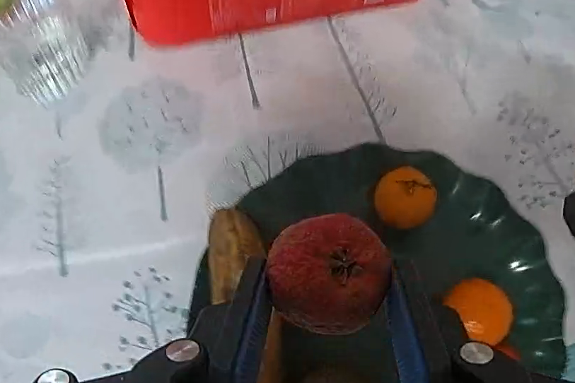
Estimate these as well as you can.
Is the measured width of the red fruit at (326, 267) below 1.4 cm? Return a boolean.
false
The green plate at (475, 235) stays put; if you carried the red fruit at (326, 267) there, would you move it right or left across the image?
right
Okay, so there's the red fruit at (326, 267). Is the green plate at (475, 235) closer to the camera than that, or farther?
farther
